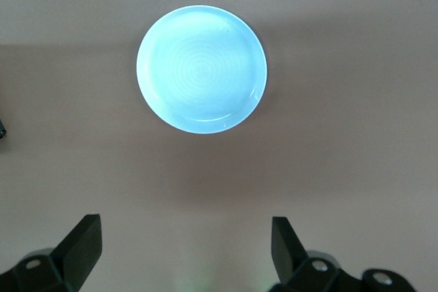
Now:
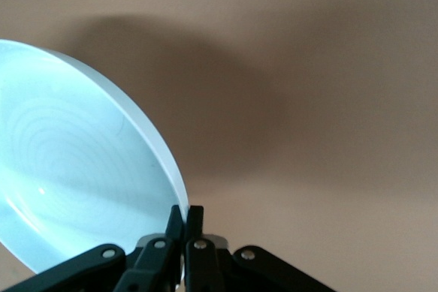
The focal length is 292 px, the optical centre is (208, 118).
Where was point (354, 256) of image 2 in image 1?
[355, 155]
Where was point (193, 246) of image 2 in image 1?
on the gripper
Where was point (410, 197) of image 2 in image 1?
[378, 95]
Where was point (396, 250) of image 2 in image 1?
[380, 143]
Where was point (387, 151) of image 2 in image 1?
[357, 62]
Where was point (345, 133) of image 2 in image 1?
[331, 54]
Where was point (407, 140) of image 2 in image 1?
[367, 53]
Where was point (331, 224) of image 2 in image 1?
[334, 129]
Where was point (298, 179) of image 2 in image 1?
[308, 94]
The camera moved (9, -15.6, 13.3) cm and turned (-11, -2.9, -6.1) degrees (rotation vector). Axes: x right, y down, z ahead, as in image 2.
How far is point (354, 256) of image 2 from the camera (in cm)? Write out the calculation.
Same point in image 1: (355, 155)
Lens distortion: small
Corrected for the turn = (355, 155) rotated by (11, 2.9, 6.1) degrees = (370, 115)
Shift in y = 115 - 256 = -141 px
Pixels from centre = 115 - 118 = -3 px
Depth = (focal length * move down - pixels from centre * move ahead) / shift = (292 * (-15.6) - (-3) * 13.3) / (-141) = (-4555.2 - (-39.9)) / (-141) = -4515.3 / (-141) = 32.0 cm
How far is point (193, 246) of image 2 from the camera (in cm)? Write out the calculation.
Same point in image 1: it moves with the camera, so can't triangulate
Depth by eye ~ 11.6 cm
